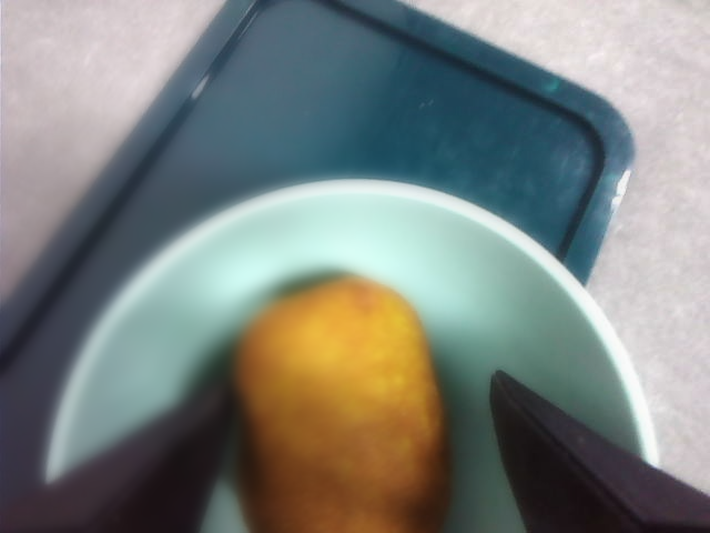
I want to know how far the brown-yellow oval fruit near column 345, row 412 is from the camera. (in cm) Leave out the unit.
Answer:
11.3
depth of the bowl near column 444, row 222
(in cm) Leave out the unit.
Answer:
12.6
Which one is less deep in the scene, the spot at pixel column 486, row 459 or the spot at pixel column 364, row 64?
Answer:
spot at pixel column 486, row 459
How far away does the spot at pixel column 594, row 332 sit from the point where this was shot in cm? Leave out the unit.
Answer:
11.2
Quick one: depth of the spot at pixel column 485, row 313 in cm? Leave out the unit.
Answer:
13.8
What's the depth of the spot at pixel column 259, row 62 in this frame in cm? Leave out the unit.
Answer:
19.5
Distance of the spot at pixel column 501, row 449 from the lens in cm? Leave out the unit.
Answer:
11.4
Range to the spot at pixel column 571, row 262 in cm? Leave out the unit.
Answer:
17.4
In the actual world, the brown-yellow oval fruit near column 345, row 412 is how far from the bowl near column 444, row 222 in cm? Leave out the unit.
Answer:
5.2
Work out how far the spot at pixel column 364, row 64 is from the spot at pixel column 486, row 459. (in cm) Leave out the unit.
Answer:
14.8
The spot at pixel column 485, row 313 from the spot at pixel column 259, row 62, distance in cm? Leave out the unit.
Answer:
13.1
